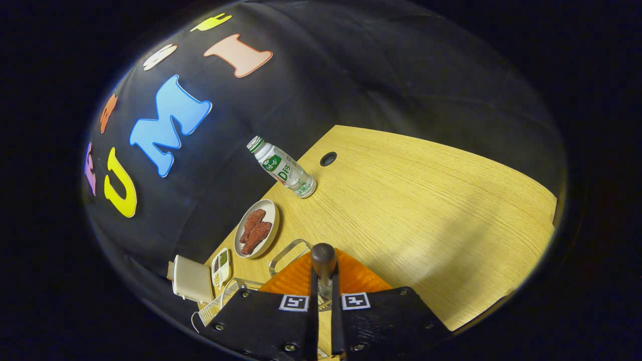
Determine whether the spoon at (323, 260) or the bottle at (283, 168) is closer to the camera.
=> the spoon
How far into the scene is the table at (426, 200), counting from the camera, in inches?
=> ~8.5 inches
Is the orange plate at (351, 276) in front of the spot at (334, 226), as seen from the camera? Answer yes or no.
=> yes
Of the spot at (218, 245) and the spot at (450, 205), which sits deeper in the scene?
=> the spot at (218, 245)
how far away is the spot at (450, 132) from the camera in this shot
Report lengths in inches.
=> ~17.8 inches
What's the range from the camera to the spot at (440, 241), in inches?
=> ~6.5 inches
